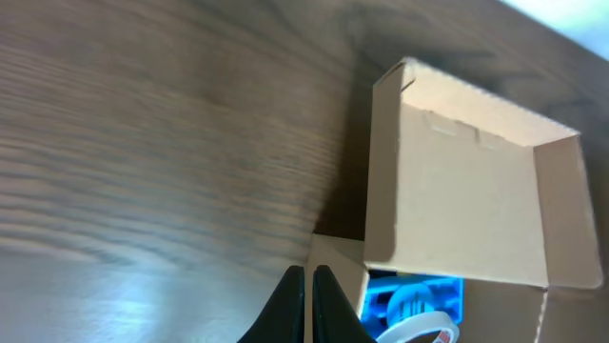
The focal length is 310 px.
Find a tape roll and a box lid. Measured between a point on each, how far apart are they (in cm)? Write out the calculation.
Tape roll: at (419, 328), depth ≈ 26.2 cm
Box lid: at (457, 192), depth ≈ 24.6 cm
Gap across the image ≈ 12.0 cm
Depth gap = 26.2 - 24.6 = 1.6 cm
Distance = √(gap across the image² + depth gap²) = √(12.0² + 1.6²) = 12.1 cm
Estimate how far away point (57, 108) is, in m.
0.221
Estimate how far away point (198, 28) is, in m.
0.251
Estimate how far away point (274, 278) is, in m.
0.287
